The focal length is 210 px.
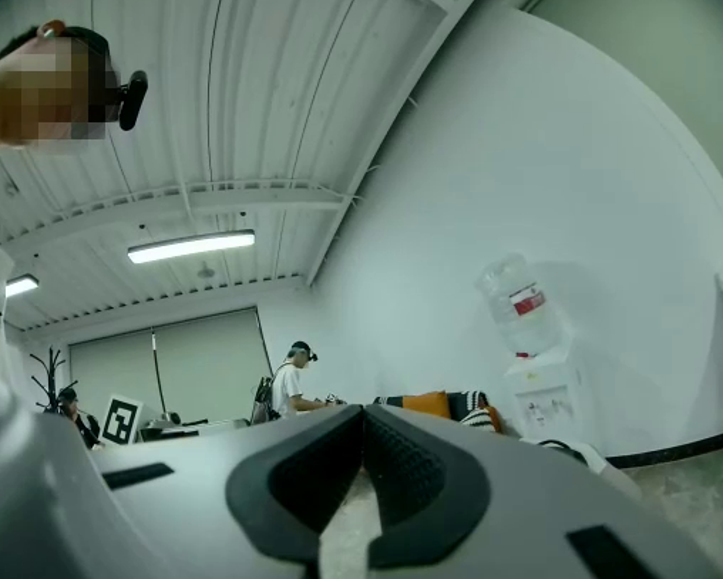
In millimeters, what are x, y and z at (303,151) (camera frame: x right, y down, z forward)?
(-500, -1194, 1659)

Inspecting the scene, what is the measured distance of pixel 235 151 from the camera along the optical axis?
4.619ft

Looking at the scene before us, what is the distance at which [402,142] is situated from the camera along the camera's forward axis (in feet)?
5.12

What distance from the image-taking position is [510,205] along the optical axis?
0.98 m

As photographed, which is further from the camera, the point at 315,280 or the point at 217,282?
the point at 315,280

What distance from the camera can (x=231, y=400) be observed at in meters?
2.56

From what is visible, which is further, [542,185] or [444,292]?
[444,292]

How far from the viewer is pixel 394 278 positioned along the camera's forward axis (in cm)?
192.0

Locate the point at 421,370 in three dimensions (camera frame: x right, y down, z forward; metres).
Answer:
(0.532, 0.713, 1.767)

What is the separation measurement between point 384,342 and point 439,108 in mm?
2090

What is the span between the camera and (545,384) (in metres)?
0.66

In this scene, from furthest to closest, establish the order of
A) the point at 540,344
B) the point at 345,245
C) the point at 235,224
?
the point at 345,245 > the point at 235,224 > the point at 540,344

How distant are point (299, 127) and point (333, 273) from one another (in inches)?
73.59

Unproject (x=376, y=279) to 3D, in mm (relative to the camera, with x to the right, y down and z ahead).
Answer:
(151, -102, 2157)

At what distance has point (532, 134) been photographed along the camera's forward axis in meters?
0.78

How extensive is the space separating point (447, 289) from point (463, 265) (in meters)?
0.21

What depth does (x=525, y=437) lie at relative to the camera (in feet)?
2.38

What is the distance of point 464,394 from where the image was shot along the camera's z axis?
134.0 centimetres

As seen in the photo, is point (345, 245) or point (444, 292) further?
point (345, 245)

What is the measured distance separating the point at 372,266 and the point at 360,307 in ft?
1.82

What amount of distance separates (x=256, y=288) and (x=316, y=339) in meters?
1.30

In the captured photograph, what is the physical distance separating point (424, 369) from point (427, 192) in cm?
142.3

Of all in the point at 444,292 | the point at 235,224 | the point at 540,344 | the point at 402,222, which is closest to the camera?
the point at 540,344
